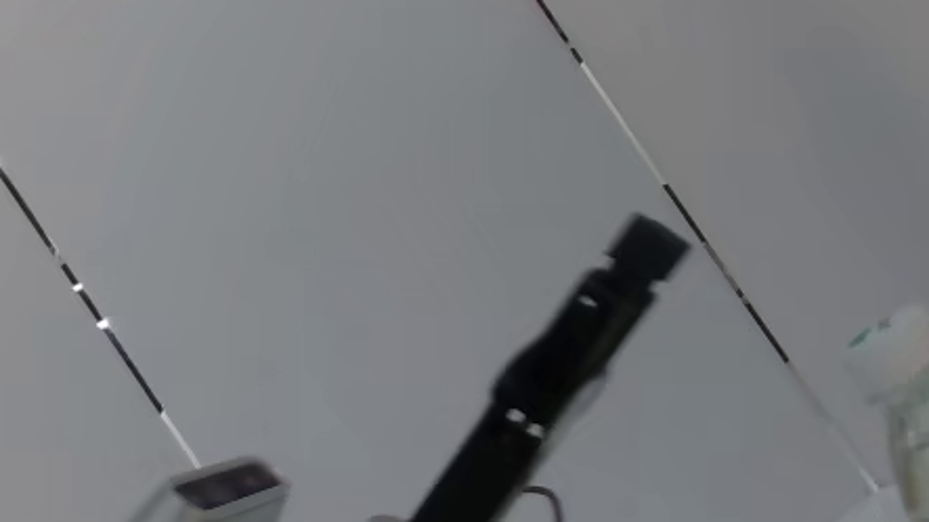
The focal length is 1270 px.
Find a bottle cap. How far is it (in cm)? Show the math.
Location: (904, 344)
Endpoints: (879, 326), (913, 376)
Size in the image = √((913 − 879)² + (376 − 326)²) = 60 px
Real size ≈ 2.0 cm
Depth = focal length × real size ÷ size in the image = 1270 × 2.0 ÷ 60 = 42.3 cm
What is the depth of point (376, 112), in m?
0.915
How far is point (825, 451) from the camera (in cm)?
95.7
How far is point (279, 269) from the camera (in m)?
0.891
